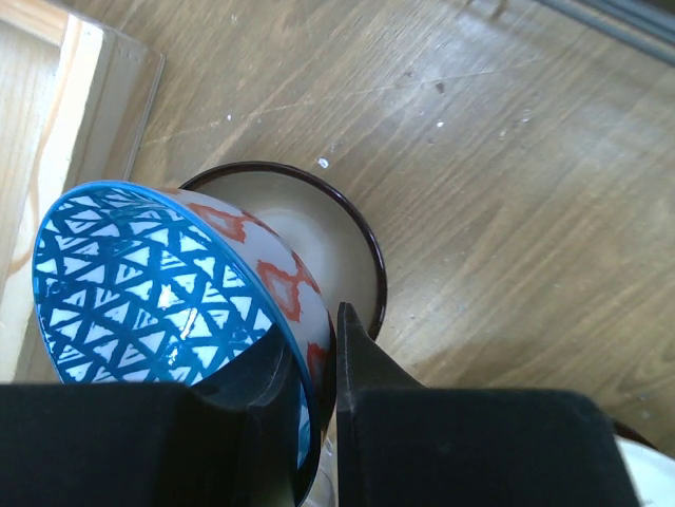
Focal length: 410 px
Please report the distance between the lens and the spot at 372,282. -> 18.6 centimetres
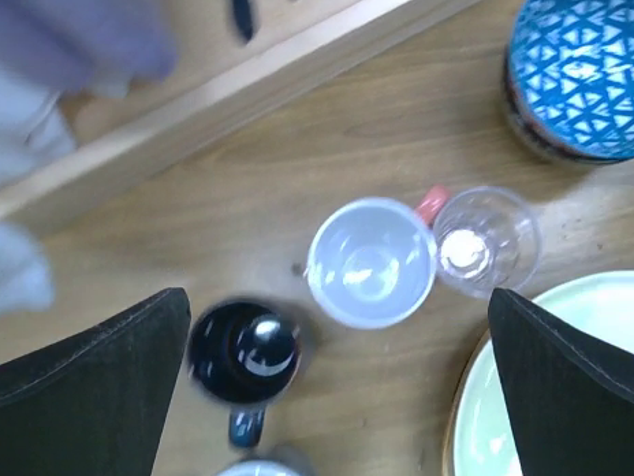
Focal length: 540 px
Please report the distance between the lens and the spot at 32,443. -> 8.4 centimetres
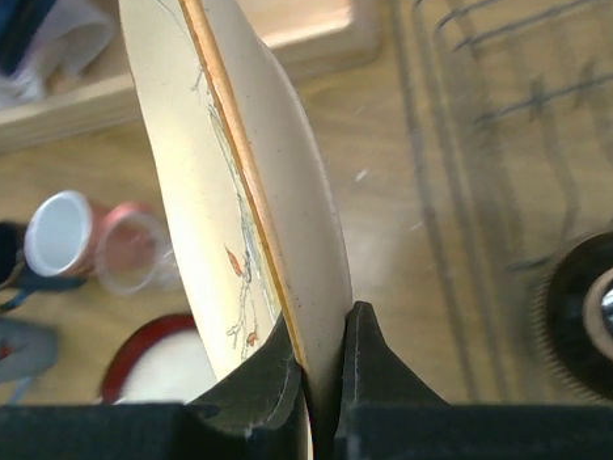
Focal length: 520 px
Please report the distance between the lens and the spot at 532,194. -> 35.4 centimetres
